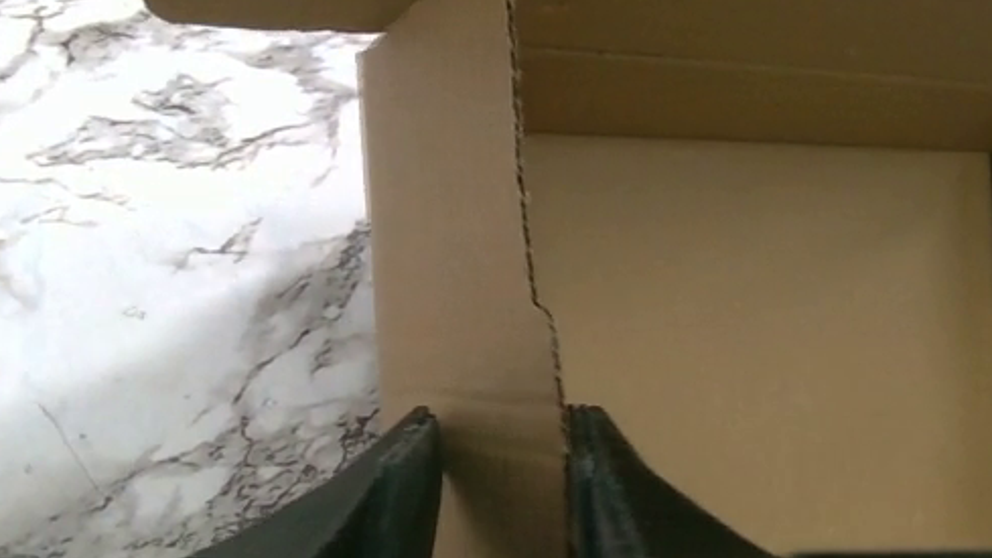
the brown cardboard box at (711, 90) depth along approach from the gripper tips (centimeters):
10.2
sideways offset of the brown cardboard box from fingertips (centimeters; use signs: + is right):
5.3
